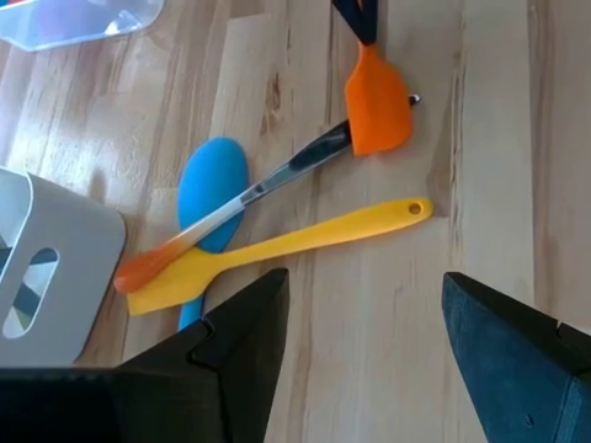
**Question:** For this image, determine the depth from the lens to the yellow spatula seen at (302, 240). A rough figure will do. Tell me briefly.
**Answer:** Estimated at 25 cm.

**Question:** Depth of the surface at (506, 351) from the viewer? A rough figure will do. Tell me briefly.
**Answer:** Close to 7 cm.

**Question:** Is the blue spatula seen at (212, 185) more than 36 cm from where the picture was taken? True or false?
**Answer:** False

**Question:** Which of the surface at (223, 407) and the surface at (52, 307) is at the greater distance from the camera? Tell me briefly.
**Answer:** The surface at (52, 307) sits farther back.

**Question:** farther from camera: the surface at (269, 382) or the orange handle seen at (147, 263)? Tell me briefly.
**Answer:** The orange handle seen at (147, 263) is farther.

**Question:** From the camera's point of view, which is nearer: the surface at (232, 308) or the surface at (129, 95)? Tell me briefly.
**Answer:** The surface at (232, 308) sits closer.

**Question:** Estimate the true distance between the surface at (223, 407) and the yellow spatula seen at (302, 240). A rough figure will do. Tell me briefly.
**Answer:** My estimate is 19 cm.

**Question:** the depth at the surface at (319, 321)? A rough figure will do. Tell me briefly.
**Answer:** Estimated at 24 cm.

